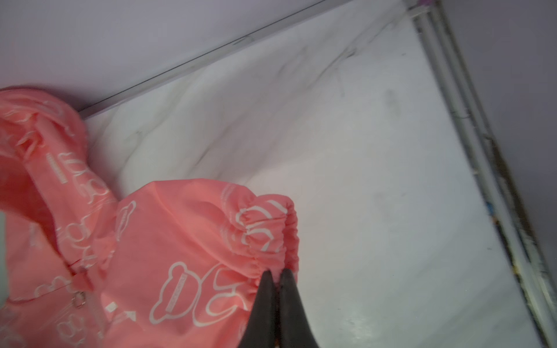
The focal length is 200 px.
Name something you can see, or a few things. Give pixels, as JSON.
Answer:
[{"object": "gathered cuff", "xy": [265, 232]}]

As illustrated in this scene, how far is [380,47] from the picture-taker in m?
0.252

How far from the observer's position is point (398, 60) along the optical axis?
0.248 m

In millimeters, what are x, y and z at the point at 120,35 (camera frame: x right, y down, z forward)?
(-198, -163, 248)

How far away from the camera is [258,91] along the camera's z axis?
0.879 ft

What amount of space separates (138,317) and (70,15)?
0.998ft

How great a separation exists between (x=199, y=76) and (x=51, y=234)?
0.931 feet

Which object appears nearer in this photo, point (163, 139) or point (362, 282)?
point (362, 282)

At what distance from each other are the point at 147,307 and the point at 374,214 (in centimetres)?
23.9

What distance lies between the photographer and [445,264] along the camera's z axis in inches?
9.01

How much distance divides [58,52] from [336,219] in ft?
1.336

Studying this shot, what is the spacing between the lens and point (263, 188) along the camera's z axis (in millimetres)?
259

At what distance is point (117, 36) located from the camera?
24.8 cm

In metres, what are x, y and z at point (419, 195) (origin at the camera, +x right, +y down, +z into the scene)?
(0.174, 0.025, 0.236)

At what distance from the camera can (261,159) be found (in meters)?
0.261

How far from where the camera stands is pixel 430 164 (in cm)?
23.7
